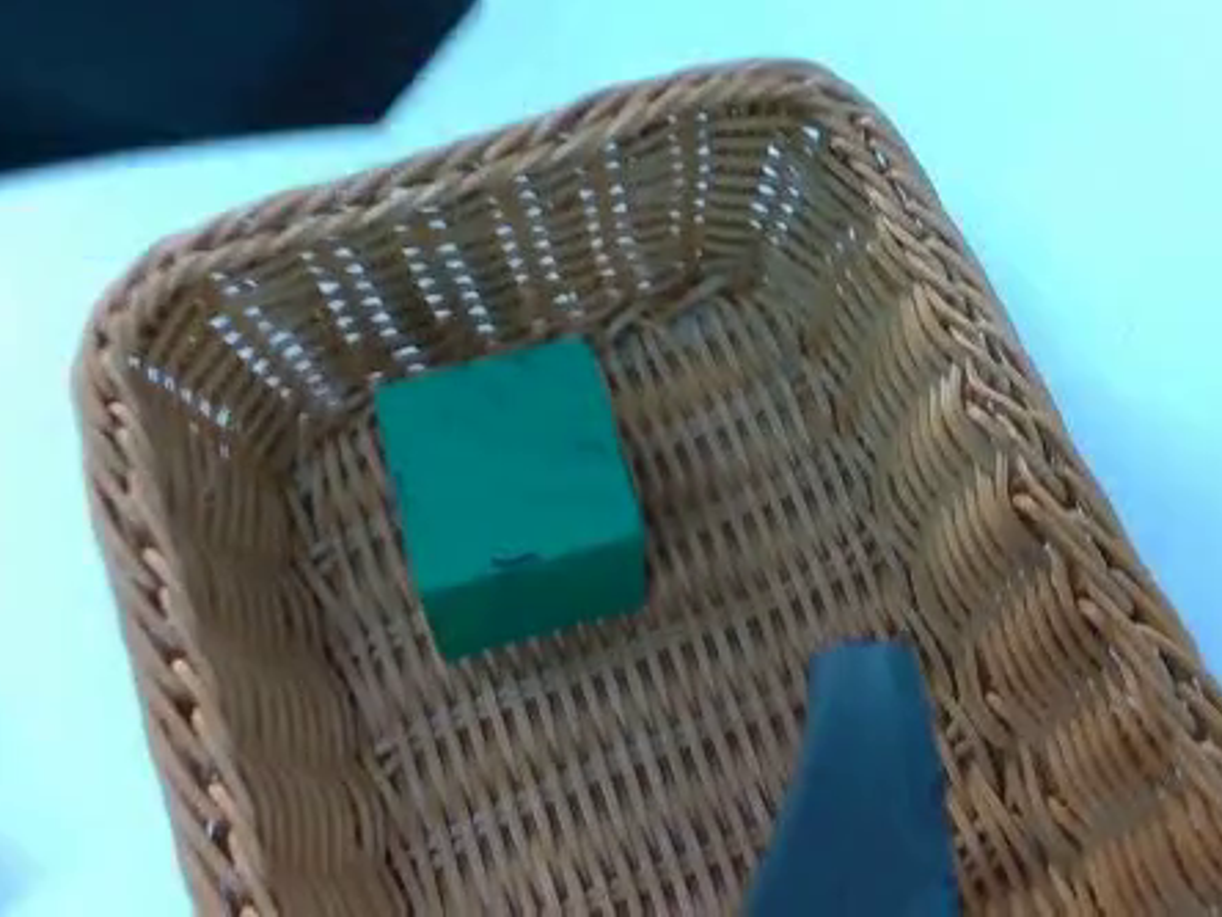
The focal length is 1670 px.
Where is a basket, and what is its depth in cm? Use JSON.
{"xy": [854, 464], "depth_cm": 41.3}
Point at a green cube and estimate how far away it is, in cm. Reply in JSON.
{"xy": [507, 464], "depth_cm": 35.8}
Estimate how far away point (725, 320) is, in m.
0.432
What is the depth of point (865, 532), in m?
0.406
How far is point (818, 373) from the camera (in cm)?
42.3
